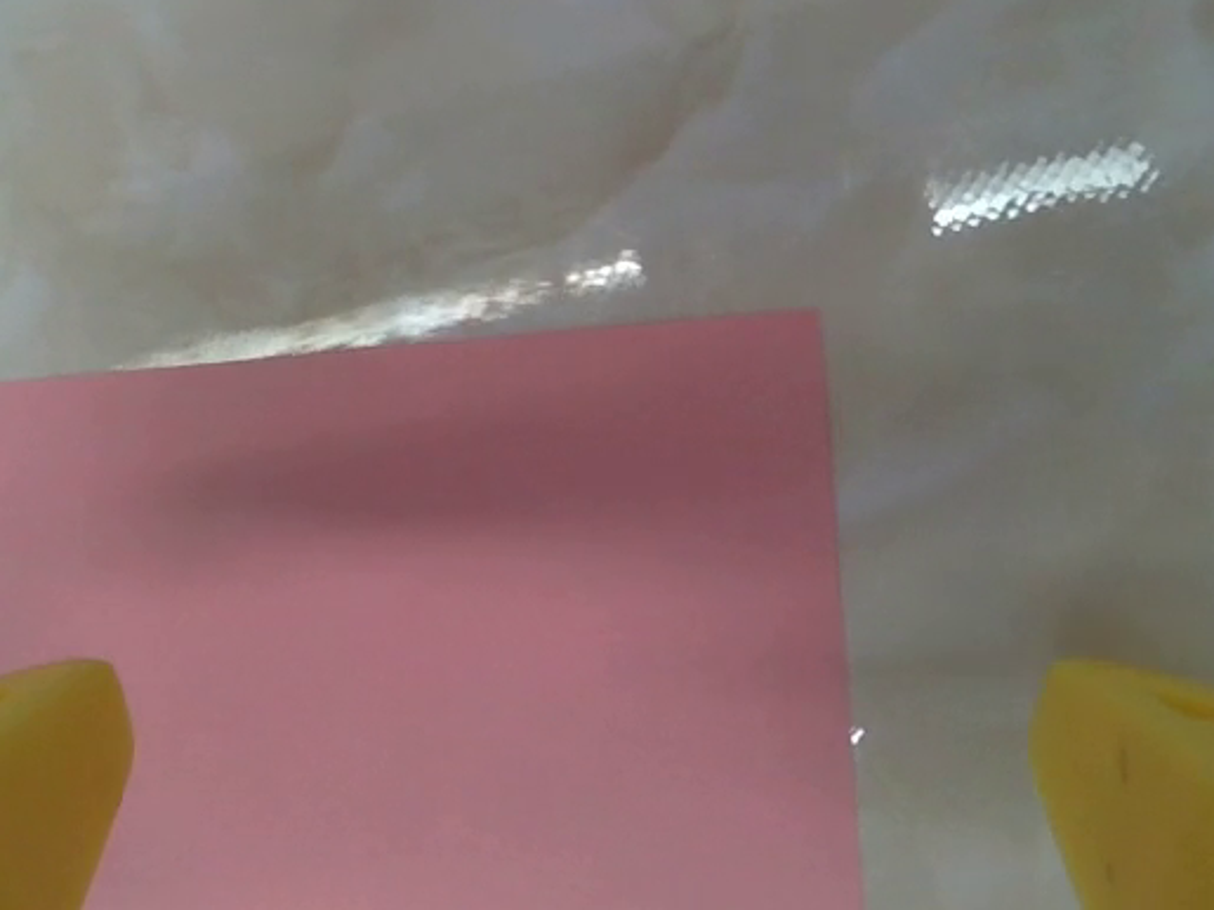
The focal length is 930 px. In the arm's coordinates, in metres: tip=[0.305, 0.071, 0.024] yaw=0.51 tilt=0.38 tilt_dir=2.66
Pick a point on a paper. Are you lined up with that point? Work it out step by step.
Paper: at (467, 625)
Going straight down, the gripper lands at: (609, 638)
Offset right in the image ≈ -0.017 m
Offset up in the image ≈ -0.001 m
Image right, in the arm's axes = (cos(yaw), sin(yaw)) = (cos(0.51), sin(0.51)) = (0.873, 0.488)
Image up, in the arm's axes = (-sin(yaw), cos(yaw)) = (-0.488, 0.873)
Move = offset right × image right + offset up × image up = -0.017 × (0.873, 0.488) + (-0.001) × (-0.488, 0.873) = (-0.014, -0.009) m
Goal = tip + move = (0.305, 0.071) + (-0.014, -0.009) = (0.291, 0.062) m
Distance to move = √((-0.014)² + (-0.009)²) = 0.017 m
Lined up (within 0.02 m)? 0.017 < 0.02, so yes
